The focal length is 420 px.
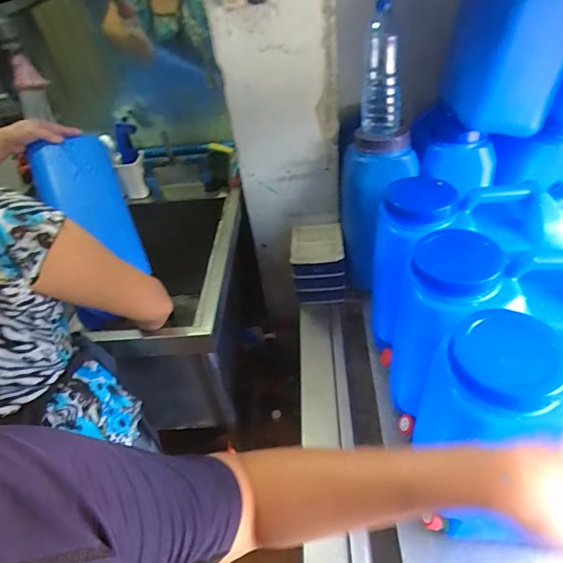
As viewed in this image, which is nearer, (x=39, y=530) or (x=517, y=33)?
(x=39, y=530)

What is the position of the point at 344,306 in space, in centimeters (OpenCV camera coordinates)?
(17.3, 6.9, 113.7)

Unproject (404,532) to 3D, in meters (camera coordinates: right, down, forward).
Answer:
(0.205, 0.418, 0.682)

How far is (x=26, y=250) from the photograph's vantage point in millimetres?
532

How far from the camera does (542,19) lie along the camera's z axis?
2.247ft

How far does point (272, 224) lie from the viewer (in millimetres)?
1168

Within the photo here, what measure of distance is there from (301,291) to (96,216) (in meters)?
0.552

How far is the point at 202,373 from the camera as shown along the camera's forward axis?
940 millimetres

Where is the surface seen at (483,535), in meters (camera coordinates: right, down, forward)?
(0.326, 0.410, 0.657)

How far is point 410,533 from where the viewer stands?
2.239ft

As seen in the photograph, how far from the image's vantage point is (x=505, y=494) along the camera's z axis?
0.936ft

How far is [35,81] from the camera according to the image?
828mm

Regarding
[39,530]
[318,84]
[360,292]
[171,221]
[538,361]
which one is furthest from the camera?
[171,221]

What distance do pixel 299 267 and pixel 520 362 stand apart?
669 millimetres

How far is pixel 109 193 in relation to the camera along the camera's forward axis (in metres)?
1.017

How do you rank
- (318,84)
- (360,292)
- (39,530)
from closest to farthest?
(39,530) < (318,84) < (360,292)

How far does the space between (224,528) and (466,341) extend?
1.043 ft

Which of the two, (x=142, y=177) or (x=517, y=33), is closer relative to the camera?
(x=517, y=33)

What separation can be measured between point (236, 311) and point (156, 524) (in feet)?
3.502

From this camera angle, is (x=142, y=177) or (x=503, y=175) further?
(x=142, y=177)

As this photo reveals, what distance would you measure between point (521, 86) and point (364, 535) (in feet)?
2.811

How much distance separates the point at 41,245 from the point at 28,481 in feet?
1.430

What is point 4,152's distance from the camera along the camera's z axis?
0.841 meters
